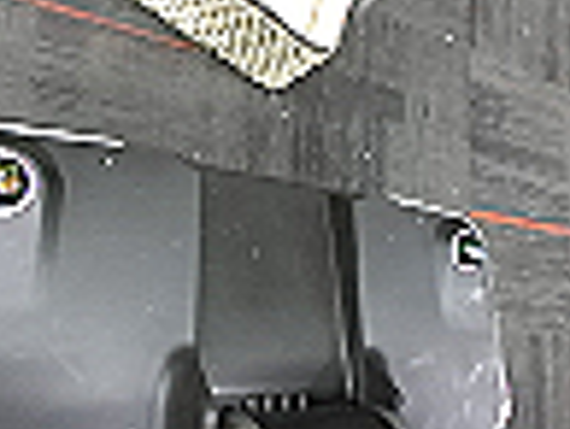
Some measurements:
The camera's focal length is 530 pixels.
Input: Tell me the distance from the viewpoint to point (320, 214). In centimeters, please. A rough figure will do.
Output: Maybe 63 centimeters.
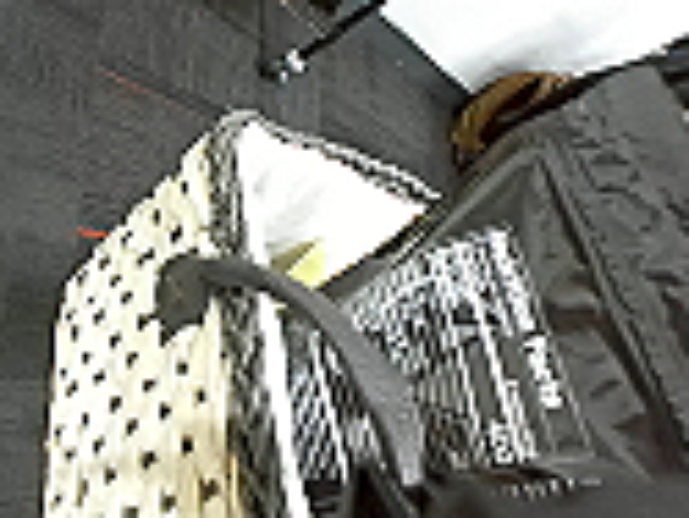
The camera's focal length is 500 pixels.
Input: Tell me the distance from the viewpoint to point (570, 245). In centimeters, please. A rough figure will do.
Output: Maybe 19 centimeters.
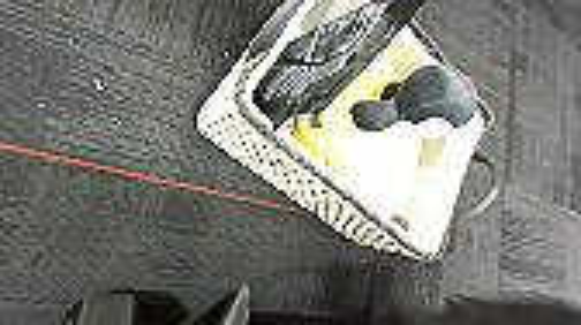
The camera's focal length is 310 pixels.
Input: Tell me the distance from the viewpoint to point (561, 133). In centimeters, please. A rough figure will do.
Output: Maybe 104 centimeters.
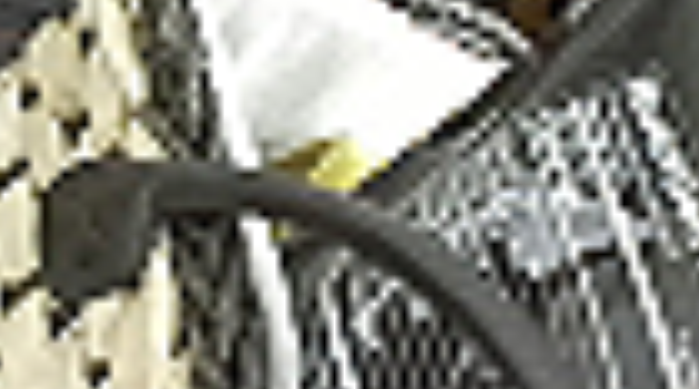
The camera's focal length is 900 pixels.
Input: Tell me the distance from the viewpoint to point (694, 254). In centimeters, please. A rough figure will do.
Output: Maybe 18 centimeters.
